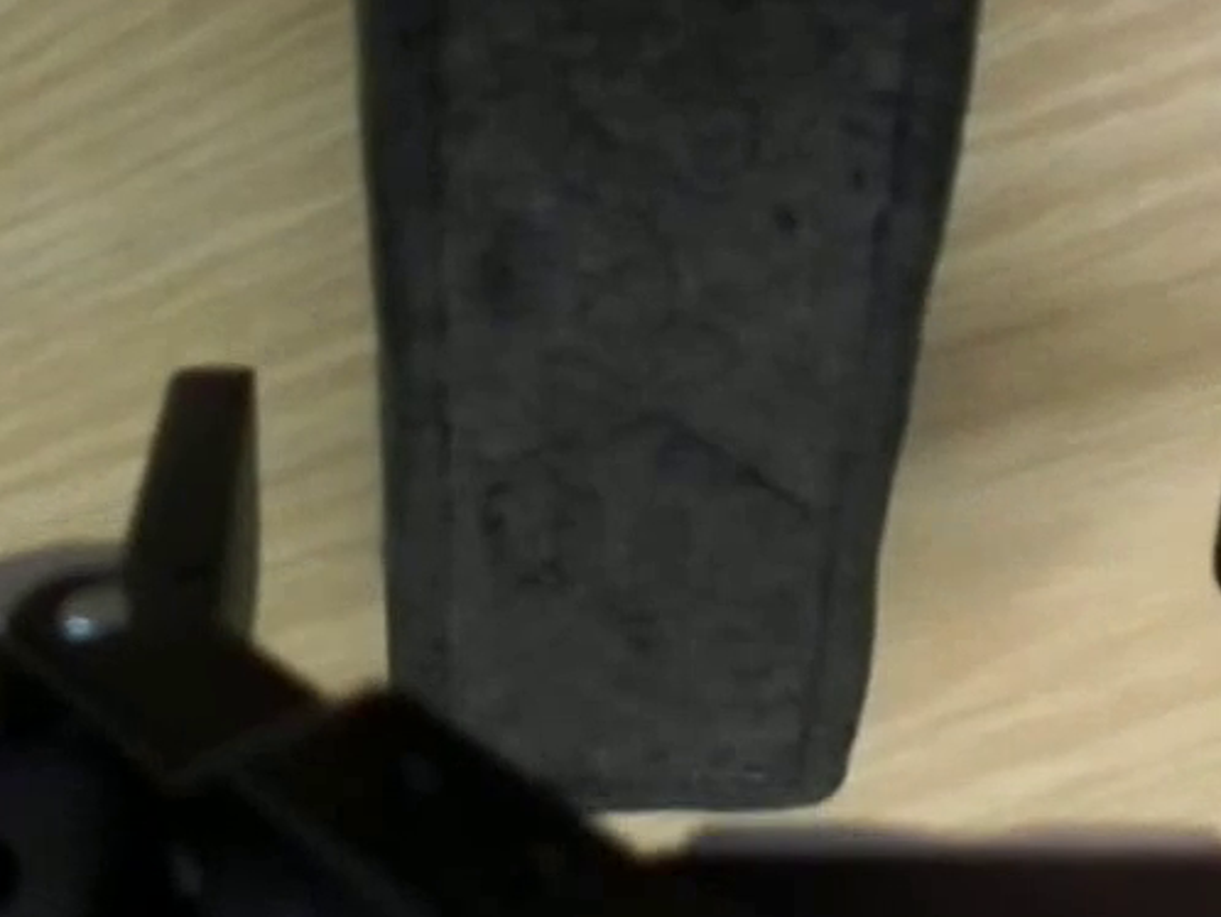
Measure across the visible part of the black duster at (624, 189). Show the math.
Actual size ≈ 5.0 cm
Endpoints: (370, 198), (955, 178)
Apparent size = √((955 - 370)² + (198 - 178)²) = 585 px
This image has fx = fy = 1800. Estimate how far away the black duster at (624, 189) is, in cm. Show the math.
Distance from the camera = focal length · actual size / apparent size = 1800 · 5.0 / 585 = 15.4 cm
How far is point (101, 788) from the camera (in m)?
0.107
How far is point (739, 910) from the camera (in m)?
0.081
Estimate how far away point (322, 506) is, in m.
0.206
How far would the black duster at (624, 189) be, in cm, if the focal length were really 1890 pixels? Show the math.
Distance from the camera = focal length · actual size / apparent size = 1890 · 5.0 / 585 = 16.2 cm
